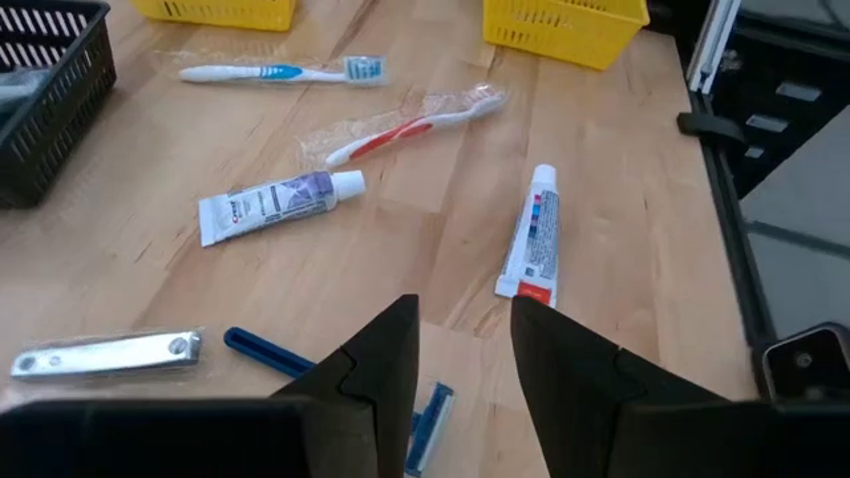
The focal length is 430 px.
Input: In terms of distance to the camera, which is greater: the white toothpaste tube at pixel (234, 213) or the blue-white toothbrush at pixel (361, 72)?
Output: blue-white toothbrush
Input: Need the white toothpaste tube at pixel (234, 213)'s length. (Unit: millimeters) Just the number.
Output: 100
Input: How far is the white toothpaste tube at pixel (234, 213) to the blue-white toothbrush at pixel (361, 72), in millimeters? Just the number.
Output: 164
